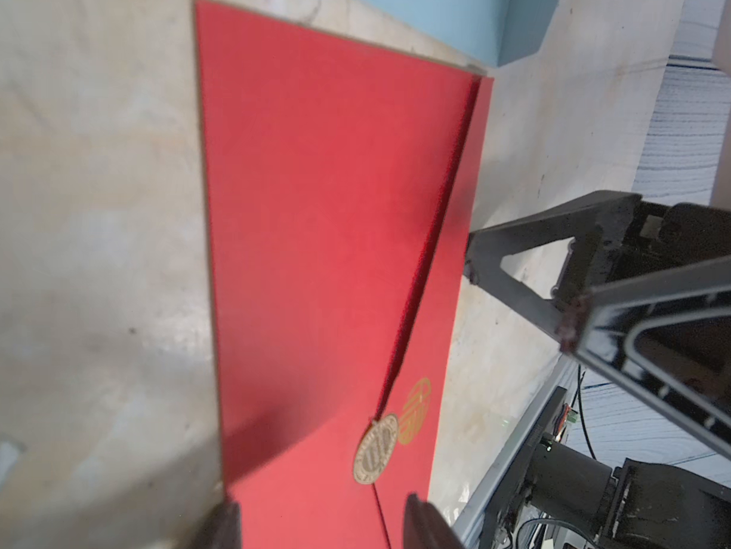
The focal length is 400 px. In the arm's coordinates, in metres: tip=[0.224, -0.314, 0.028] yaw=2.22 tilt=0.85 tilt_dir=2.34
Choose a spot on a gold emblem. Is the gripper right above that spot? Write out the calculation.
Gold emblem: pixel (416, 408)
Spot straight below the gripper: (277, 486)
Offset right in the image ≈ 0.069 m
Offset up in the image ≈ -0.016 m (as if seen from straight overhead; perspective puts the point's pixel above the landing spot)
Image right, in the arm's axes = (cos(yaw), sin(yaw)) = (cos(2.22), sin(2.22)) = (-0.605, 0.797)
Image up, in the arm's axes = (-sin(yaw), cos(yaw)) = (-0.797, -0.605)
Move = offset right * image right + offset up * image up = 0.069 * (-0.605, 0.797) + (-0.016) * (-0.797, -0.605) = (-0.029, 0.065) m
Goal = tip + move = (0.224, -0.314) + (-0.029, 0.065) = (0.195, -0.249) m
Length of the move = sqrt((-0.029)^2 + 0.065^2) = 0.071 m
Lined up (within 0.02 m)? 0.071 >= 0.02, so no
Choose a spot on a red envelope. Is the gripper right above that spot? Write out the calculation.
Red envelope: pixel (344, 129)
Spot straight below the gripper: (277, 486)
Offset right in the image ≈ 0.019 m
Offset up in the image ≈ 0.080 m
Image right, in the arm's axes = (cos(yaw), sin(yaw)) = (cos(2.22), sin(2.22)) = (-0.605, 0.797)
Image up, in the arm's axes = (-sin(yaw), cos(yaw)) = (-0.797, -0.605)
Move = offset right * image right + offset up * image up = 0.019 * (-0.605, 0.797) + 0.080 * (-0.797, -0.605) = (-0.075, -0.033) m
Goal = tip + move = (0.224, -0.314) + (-0.075, -0.033) = (0.149, -0.347) m
Length of the move = sqrt((-0.075)^2 + (-0.033)^2) = 0.082 m
Lined up (within 0.02 m)? 0.082 >= 0.02, so no
